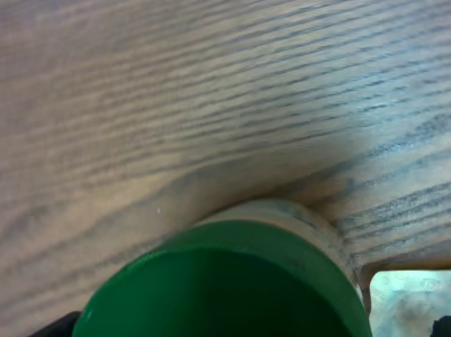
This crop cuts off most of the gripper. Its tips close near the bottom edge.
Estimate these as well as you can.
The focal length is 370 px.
Question: how far sideways is the green-lidded jar from the tool tip
Answer in a sentence.
Answer: The left/right displacement of the green-lidded jar relative to the tool tip is 0.8 centimetres to the left.

Question: To have my jaws aim straight at the green-lidded jar, which way in my camera view: up or down? Answer in a sentence.
Answer: In the wrist camera image, pointing straight at the green-lidded jar requires the gripper to move up.

